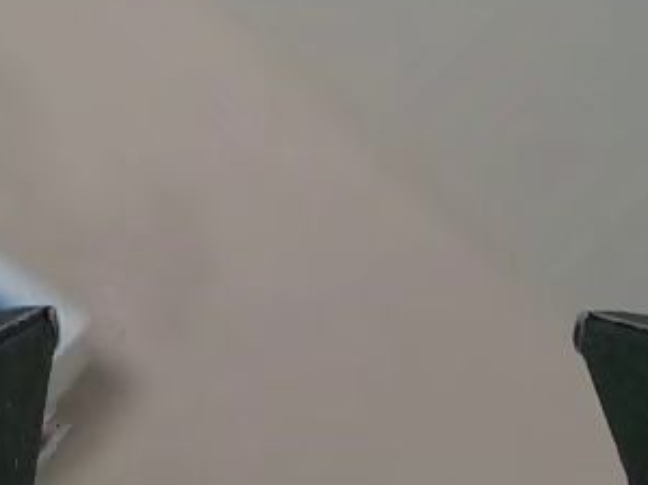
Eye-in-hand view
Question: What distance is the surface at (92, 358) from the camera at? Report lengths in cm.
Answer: 26.6

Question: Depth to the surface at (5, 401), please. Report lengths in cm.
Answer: 8.3

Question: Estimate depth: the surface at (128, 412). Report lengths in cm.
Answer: 25.9

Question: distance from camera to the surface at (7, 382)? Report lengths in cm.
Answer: 8.4

